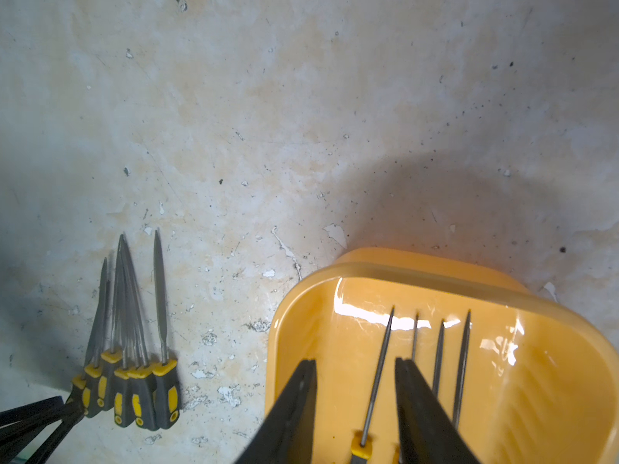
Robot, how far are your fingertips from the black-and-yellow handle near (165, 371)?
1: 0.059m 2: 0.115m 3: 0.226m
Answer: 3: 0.226m
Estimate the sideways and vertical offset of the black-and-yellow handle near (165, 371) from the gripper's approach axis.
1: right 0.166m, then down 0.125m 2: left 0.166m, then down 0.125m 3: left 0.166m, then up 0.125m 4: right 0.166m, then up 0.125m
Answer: 2: left 0.166m, then down 0.125m
